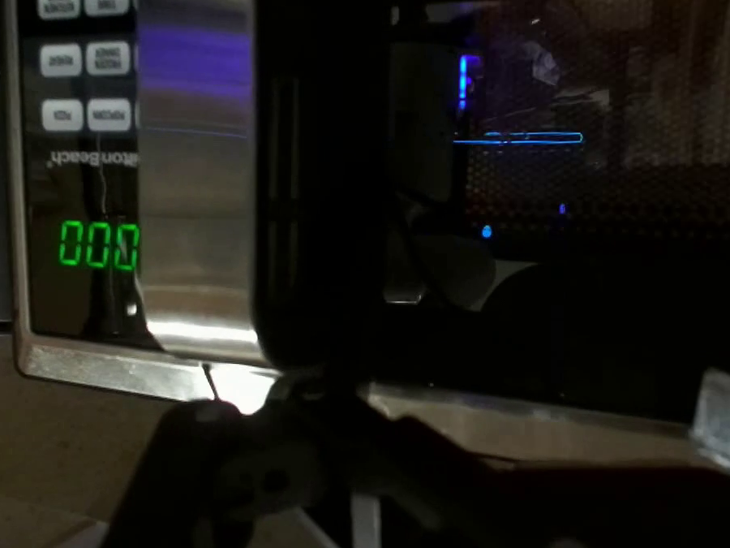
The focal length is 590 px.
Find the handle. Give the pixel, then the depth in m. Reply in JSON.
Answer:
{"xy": [198, 209], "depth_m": 0.134}

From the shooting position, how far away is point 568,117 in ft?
0.519

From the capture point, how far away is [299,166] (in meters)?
0.136

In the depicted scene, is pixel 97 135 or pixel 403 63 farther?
pixel 97 135

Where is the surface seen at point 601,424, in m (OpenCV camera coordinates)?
(0.059, 0.038, 0.144)

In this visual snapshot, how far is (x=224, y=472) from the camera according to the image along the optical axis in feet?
0.329

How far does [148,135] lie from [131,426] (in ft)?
2.057

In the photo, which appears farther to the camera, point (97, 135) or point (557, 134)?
point (97, 135)

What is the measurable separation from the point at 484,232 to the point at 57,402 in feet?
2.302

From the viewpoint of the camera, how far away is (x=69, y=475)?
2.406 ft

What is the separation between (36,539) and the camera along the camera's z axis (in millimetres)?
715

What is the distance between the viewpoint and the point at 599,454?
0.475ft

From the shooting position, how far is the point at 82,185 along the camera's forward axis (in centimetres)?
19.9

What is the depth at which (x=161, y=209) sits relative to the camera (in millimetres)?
137

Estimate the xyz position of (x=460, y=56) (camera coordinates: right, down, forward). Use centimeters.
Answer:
(2.7, -6.2, 16.8)

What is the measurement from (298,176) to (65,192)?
105 mm

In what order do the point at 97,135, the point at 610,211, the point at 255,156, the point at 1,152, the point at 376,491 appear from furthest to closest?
the point at 1,152, the point at 97,135, the point at 610,211, the point at 255,156, the point at 376,491

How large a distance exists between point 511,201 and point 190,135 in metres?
0.086
